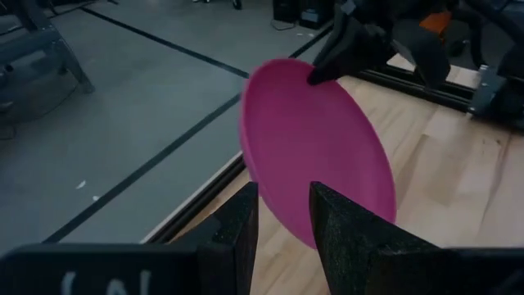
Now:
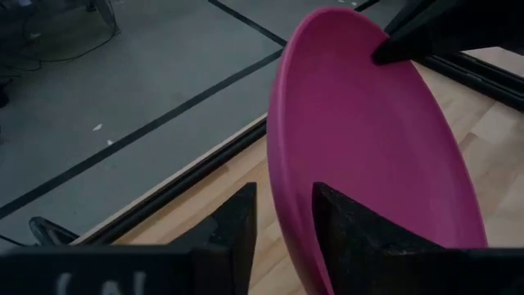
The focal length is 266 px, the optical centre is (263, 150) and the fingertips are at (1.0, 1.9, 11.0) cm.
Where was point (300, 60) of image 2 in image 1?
[258, 98]
